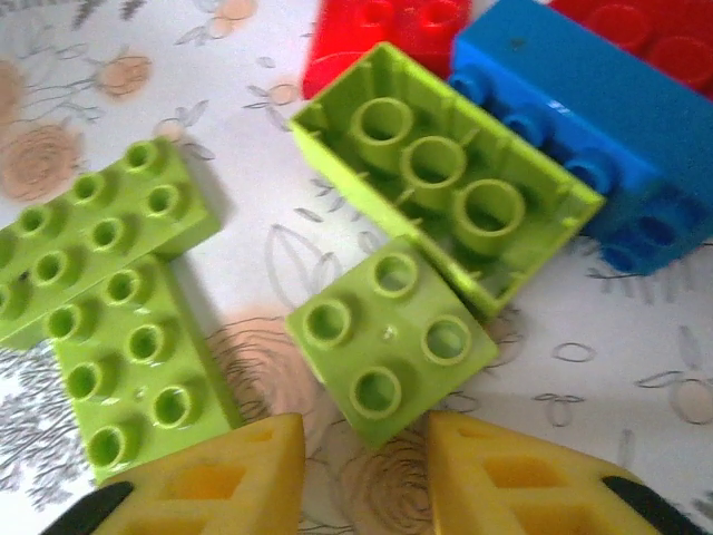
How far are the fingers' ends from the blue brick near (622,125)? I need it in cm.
8.0 cm in a straight line.
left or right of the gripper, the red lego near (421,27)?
Right, no doubt.
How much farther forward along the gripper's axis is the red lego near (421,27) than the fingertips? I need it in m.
Estimated 0.053 m.
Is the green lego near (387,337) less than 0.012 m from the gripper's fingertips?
no
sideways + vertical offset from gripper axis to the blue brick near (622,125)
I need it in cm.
The gripper should go 4.8 cm to the right and 6.2 cm up.
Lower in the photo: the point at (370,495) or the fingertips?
In the photo, the point at (370,495) appears lower than the fingertips.
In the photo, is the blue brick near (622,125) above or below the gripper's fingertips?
The blue brick near (622,125) appears above the gripper's fingertips in the photo.
